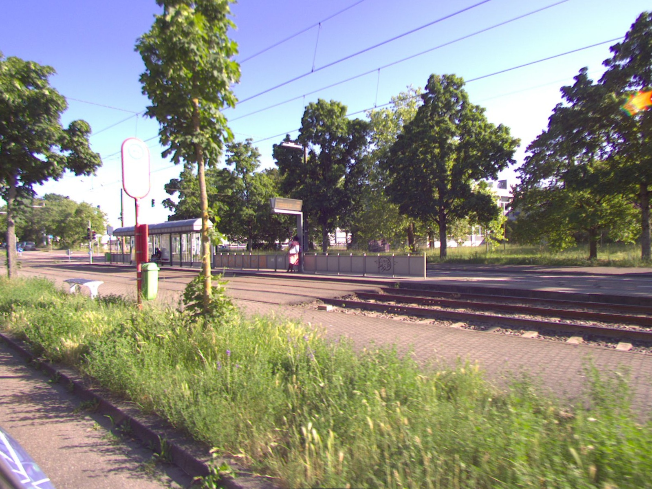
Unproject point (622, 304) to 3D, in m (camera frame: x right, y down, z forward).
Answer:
(6.61, 1.30, 8.99)

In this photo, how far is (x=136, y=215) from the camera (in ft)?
27.0

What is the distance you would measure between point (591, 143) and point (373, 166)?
16788mm

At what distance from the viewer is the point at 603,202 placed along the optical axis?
2648cm

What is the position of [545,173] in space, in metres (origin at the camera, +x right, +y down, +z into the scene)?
(13.67, -4.32, 25.21)

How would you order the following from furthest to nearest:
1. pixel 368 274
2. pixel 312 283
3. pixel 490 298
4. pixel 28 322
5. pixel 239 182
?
1. pixel 239 182
2. pixel 368 274
3. pixel 312 283
4. pixel 490 298
5. pixel 28 322

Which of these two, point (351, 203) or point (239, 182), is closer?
point (351, 203)

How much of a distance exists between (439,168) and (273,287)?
1678cm

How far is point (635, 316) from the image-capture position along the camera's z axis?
7.62 metres

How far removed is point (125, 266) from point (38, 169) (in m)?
20.3

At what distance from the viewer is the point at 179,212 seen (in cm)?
5514

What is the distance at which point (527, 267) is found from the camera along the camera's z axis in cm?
2216

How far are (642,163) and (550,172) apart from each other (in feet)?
18.1

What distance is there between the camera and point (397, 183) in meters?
28.5

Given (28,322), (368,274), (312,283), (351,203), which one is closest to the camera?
(28,322)

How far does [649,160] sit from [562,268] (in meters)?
6.21

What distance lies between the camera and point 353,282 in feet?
49.0

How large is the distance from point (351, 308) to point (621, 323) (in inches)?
220

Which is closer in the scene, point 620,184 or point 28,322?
point 28,322

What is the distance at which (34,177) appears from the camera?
1256cm

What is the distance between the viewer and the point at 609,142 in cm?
2285

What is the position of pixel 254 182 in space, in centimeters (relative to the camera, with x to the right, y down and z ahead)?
(-771, -651, 4412)
